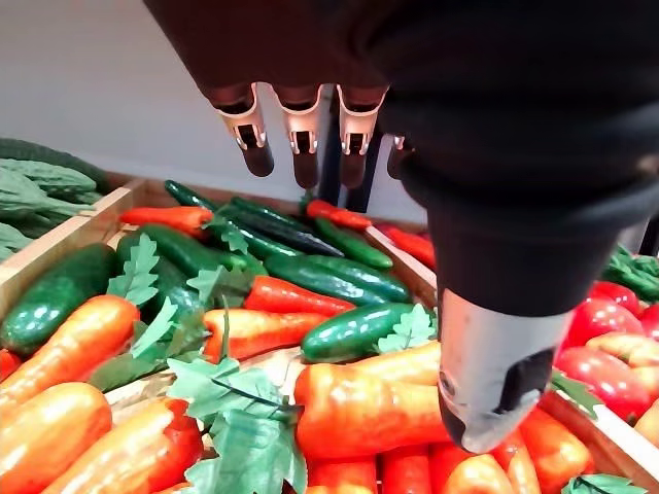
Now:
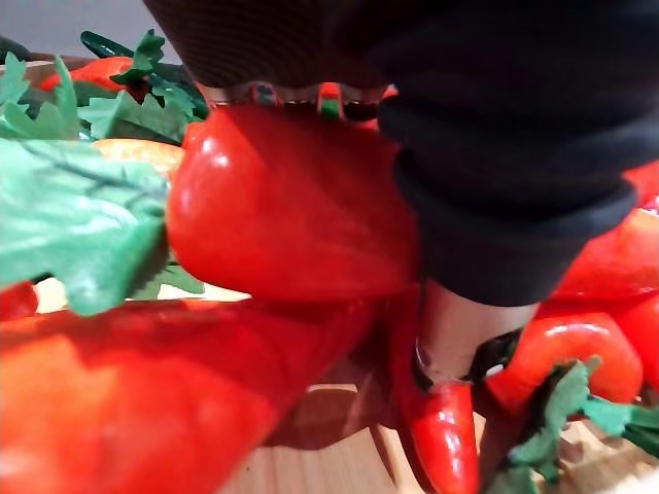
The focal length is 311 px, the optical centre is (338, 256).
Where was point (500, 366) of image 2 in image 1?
on the gripper
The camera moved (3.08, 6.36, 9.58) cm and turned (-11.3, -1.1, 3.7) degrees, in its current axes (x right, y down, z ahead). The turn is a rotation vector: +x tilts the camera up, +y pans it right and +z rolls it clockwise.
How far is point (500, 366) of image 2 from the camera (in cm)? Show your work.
In image 1: it moves with the camera, so can't triangulate
Depth by eye ≈ 8.8 cm
